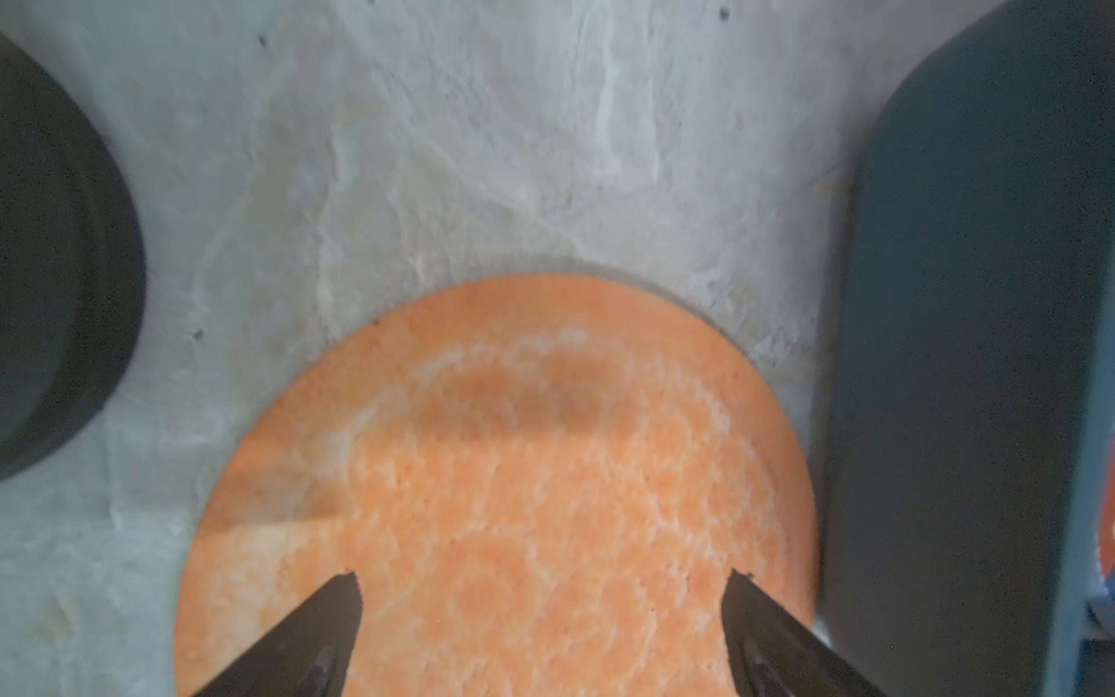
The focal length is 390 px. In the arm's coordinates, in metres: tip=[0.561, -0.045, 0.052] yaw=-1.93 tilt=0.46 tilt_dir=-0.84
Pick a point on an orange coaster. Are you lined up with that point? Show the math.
Orange coaster: at (502, 483)
Spot straight below the gripper: (529, 526)
Offset right in the image: about -0.008 m
Offset up in the image: about 0.013 m
Image right, in the arm's axes = (cos(yaw), sin(yaw)) = (cos(-1.93), sin(-1.93)) = (-0.352, -0.936)
Image up, in the arm's axes = (-sin(yaw), cos(yaw)) = (0.936, -0.352)
Move = offset right * image right + offset up * image up = -0.008 * (-0.352, -0.936) + 0.013 * (0.936, -0.352) = (0.015, 0.003) m
Target = tip + move = (0.561, -0.045) + (0.015, 0.003) = (0.576, -0.042) m
Distance to move = sqrt(0.015^2 + 0.003^2) = 0.015 m
Lined up (within 0.02 m)? 0.015 < 0.02, so yes
